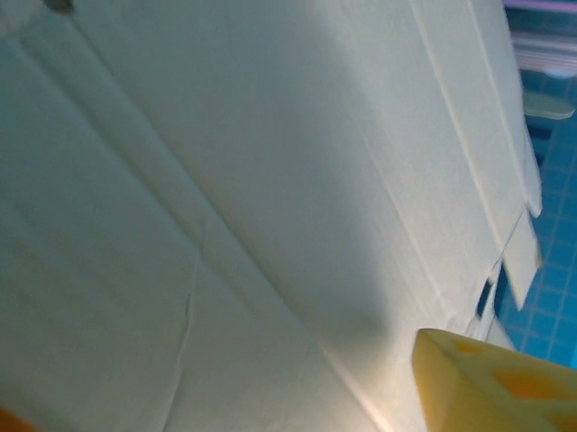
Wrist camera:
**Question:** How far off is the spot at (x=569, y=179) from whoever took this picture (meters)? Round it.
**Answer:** 0.55 meters or so.

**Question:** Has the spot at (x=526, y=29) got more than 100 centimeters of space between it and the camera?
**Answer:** nope

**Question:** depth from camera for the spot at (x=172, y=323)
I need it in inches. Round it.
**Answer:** Depth: 3 inches.

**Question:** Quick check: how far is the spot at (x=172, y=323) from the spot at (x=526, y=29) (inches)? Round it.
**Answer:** 27 inches

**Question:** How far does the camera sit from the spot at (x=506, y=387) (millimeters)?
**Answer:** Somewhere near 66 millimeters.

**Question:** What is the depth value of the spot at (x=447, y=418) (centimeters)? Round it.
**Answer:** About 8 centimeters from the camera.

